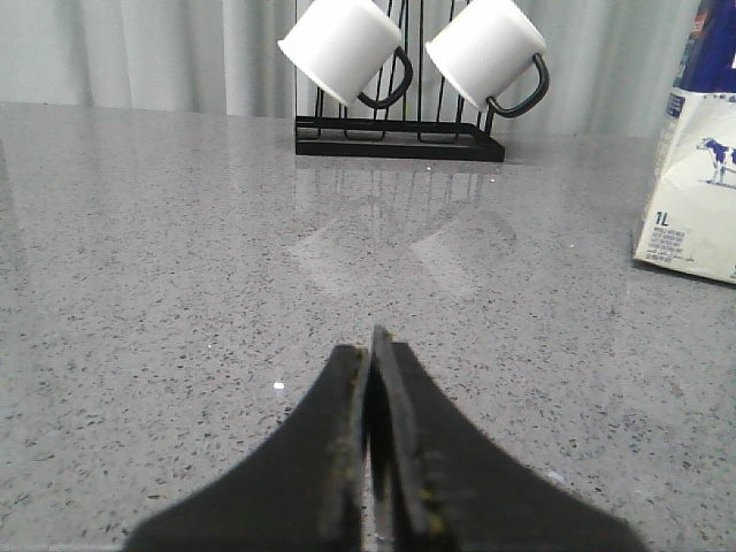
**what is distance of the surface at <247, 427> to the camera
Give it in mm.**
Somewhere near 217 mm.

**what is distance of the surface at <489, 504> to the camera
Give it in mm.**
Somewhere near 63 mm.

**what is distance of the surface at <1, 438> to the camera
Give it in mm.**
Somewhere near 204 mm.

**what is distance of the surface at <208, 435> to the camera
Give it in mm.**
Somewhere near 212 mm.

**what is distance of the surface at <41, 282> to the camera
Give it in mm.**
Somewhere near 310 mm.

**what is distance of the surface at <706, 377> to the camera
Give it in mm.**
Somewhere near 266 mm.

